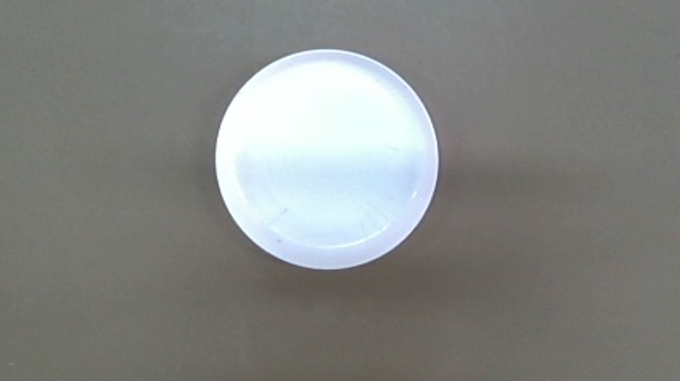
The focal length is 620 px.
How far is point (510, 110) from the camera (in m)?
0.521
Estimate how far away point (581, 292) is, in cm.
54.9
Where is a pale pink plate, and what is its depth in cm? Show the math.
Pixel: (324, 158)
Endpoints: (216, 160), (438, 160)
Span in the image = 438 - 216 = 222 px
Actual span ≈ 18.5 cm
Distance from the camera = focal length * actual span / span in the image = 620 * 18.5 / 222 = 51.7 cm
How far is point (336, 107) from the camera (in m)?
0.517
